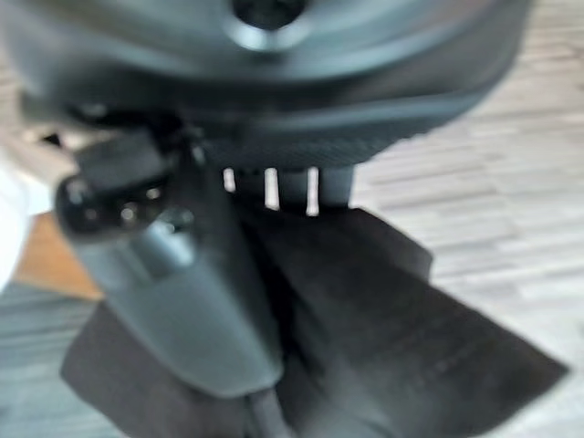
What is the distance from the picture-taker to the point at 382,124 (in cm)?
5.8

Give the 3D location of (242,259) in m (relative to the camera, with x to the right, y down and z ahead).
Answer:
(-0.013, 0.009, 0.074)

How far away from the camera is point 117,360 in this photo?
0.098 metres

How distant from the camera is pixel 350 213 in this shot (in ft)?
0.377

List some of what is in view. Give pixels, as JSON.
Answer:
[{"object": "black cloth", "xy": [411, 338]}]

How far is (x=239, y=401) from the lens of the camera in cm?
9.1

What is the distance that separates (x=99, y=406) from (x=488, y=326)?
0.426ft

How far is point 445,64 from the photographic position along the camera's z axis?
0.164ft

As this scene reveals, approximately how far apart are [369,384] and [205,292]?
48 millimetres

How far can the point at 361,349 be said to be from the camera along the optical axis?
74 mm

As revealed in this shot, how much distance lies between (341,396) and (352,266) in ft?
0.124

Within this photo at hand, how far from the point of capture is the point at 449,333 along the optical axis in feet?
0.234

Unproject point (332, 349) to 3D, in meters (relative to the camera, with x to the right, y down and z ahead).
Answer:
(0.012, 0.034, 0.078)

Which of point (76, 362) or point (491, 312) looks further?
point (491, 312)

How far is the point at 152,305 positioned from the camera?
0.062 m

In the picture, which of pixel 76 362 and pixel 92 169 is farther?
pixel 76 362

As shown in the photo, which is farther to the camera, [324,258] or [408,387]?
[324,258]
